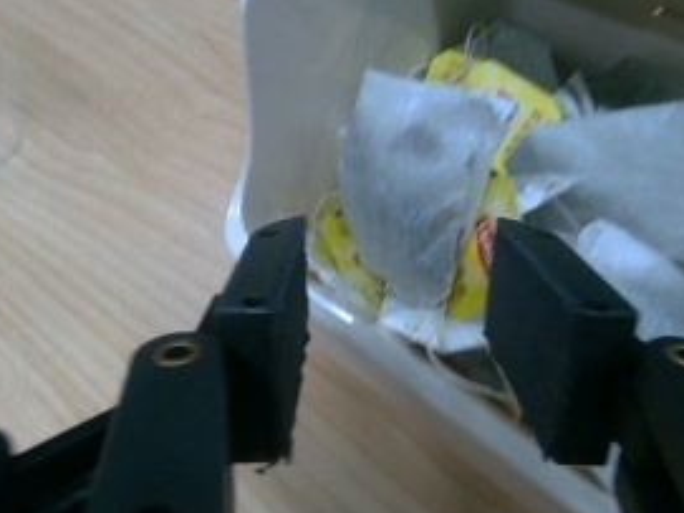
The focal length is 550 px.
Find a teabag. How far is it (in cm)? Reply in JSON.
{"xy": [425, 132], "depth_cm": 12.2}
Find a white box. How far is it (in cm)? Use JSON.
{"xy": [359, 3], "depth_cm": 13.9}
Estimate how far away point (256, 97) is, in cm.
12.3
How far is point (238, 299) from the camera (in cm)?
7.5
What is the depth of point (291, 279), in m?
0.08
